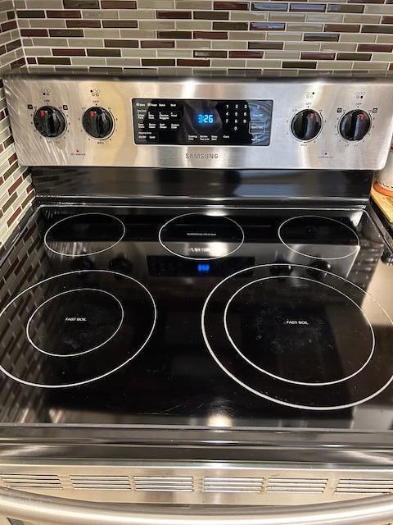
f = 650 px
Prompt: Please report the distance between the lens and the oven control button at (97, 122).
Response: Approximately 1.26 m

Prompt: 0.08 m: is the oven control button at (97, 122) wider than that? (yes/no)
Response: No

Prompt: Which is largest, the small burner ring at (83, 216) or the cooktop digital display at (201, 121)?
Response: The cooktop digital display

